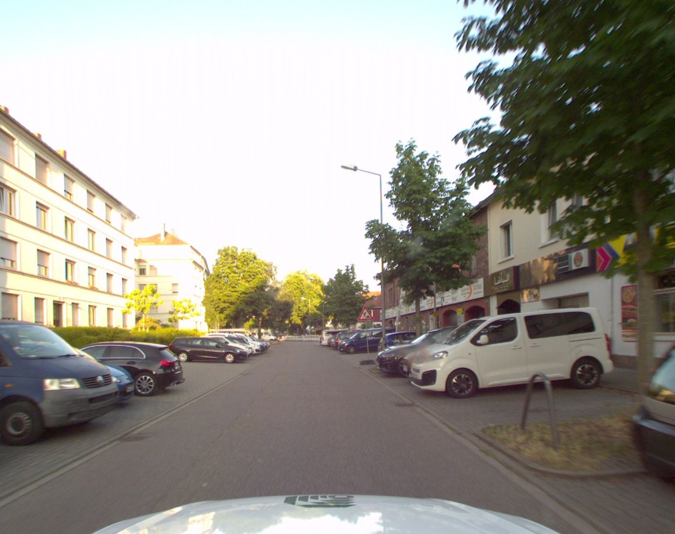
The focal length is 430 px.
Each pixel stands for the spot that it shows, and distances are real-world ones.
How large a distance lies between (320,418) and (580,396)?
18.0ft

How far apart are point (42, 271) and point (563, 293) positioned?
2991 cm

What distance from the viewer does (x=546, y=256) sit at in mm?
17193

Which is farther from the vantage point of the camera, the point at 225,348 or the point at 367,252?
the point at 225,348

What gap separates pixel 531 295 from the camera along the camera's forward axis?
1836 cm

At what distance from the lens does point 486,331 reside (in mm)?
9606

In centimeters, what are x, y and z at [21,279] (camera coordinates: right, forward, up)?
(-1873, 2438, -70)

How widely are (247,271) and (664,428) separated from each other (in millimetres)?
35100

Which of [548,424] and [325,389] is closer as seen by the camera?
[548,424]

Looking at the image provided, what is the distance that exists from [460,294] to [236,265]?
1950 centimetres

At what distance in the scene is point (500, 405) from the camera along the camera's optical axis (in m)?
8.46

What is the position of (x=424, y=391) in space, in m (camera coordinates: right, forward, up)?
(2.24, 10.79, -3.17)

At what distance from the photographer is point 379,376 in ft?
50.0

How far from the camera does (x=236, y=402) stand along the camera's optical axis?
9561 mm

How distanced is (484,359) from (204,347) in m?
18.0

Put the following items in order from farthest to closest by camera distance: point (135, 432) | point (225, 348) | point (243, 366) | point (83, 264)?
point (83, 264), point (225, 348), point (243, 366), point (135, 432)

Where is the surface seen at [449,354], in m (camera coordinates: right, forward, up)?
(2.59, 9.92, -2.01)

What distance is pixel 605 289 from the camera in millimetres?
13879

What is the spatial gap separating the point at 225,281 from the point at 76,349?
30.4 meters

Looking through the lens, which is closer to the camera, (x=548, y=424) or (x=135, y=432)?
(x=548, y=424)

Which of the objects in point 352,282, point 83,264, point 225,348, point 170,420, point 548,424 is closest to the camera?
point 548,424

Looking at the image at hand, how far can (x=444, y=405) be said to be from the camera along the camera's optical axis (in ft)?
28.6

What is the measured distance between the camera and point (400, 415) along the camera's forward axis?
776cm
